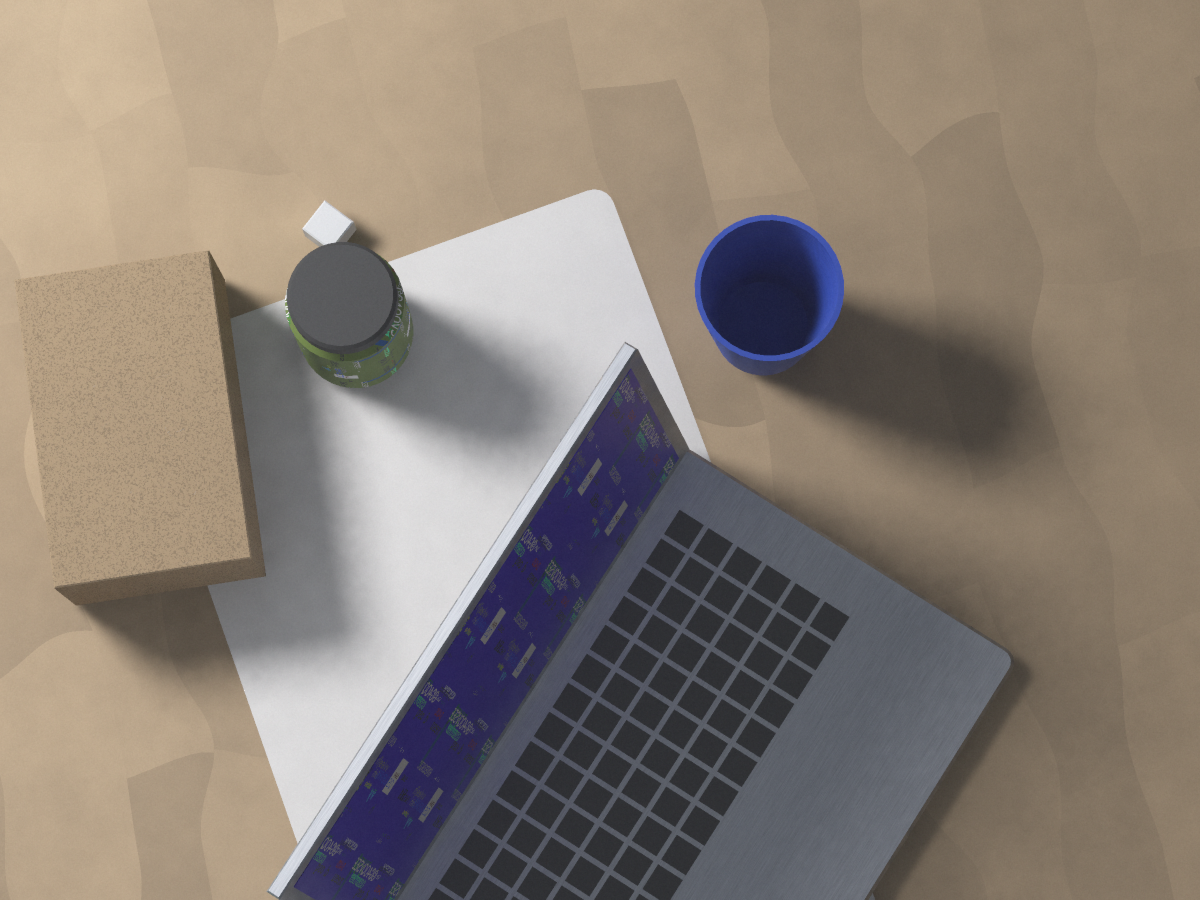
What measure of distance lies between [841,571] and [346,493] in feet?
0.915

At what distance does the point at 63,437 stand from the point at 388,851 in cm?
28.5

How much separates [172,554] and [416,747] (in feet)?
0.622

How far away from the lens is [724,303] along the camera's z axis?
204.8 centimetres

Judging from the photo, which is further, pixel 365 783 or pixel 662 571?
pixel 662 571

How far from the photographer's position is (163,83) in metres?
2.077

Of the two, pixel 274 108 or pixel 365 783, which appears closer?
pixel 365 783

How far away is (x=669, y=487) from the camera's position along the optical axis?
79.64 inches

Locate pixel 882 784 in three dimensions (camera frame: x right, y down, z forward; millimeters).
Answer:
(154, 183, 1995)

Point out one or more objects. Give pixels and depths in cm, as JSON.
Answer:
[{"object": "cup", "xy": [768, 292], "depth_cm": 204.9}, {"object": "block", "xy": [328, 226], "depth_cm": 204.1}]

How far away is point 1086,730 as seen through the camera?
2.011 metres

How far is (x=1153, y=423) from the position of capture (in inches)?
80.25

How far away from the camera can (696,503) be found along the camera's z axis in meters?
2.021

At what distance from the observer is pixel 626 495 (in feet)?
6.435

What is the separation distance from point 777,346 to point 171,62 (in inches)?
15.03

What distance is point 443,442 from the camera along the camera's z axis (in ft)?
6.695

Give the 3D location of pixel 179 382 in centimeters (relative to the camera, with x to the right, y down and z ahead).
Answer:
(-22.7, -3.6, 196.9)
